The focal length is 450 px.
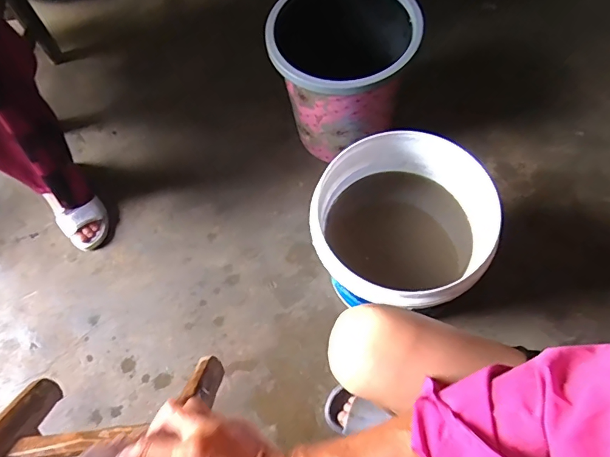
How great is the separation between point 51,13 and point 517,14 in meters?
1.210

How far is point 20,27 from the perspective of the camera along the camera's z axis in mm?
993

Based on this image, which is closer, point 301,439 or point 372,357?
point 372,357

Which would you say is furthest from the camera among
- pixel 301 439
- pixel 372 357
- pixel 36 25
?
pixel 36 25

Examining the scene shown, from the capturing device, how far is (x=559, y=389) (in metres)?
0.294

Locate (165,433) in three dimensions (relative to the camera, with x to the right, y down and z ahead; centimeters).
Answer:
(-11.9, 17.6, 38.4)

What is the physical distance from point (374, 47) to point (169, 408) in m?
0.805

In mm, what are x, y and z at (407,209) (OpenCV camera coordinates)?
(189, -34, 829)

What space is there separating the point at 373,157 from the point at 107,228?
0.559 meters

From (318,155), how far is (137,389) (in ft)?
1.893

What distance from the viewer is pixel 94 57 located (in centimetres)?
110.9

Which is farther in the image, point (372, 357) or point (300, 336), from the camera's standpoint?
point (300, 336)

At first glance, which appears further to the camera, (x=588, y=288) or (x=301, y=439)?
(x=588, y=288)

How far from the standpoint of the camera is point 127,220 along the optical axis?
942mm

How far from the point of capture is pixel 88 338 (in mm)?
858

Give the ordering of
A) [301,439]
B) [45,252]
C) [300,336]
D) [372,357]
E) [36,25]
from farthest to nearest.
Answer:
[36,25] > [45,252] > [300,336] > [301,439] > [372,357]

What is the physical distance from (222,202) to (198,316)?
25.7 centimetres

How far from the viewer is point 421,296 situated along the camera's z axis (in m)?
0.597

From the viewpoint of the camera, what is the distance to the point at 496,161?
3.124 feet

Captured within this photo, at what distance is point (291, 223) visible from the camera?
941mm

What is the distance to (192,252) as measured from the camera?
35.79 inches

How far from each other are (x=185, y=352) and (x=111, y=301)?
19.0cm

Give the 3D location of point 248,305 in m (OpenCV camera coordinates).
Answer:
(-0.109, 0.148, 0.860)
